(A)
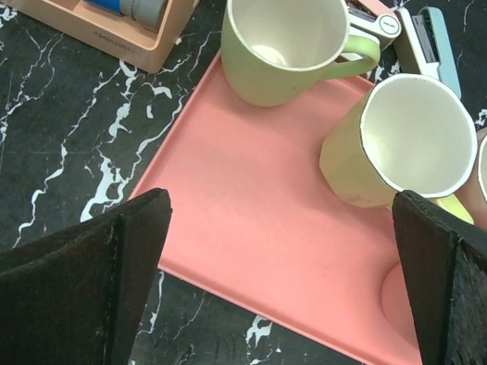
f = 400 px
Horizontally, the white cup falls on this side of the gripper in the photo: right
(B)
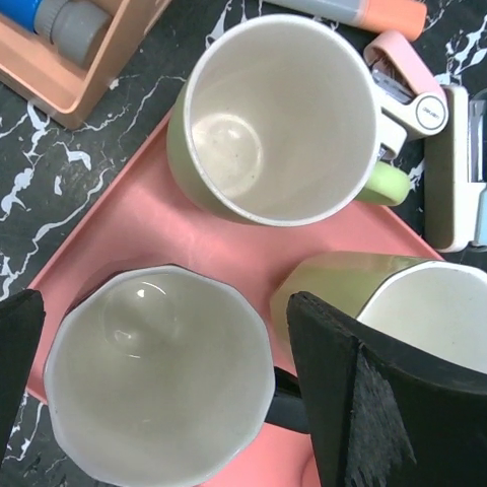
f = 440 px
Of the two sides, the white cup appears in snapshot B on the left.
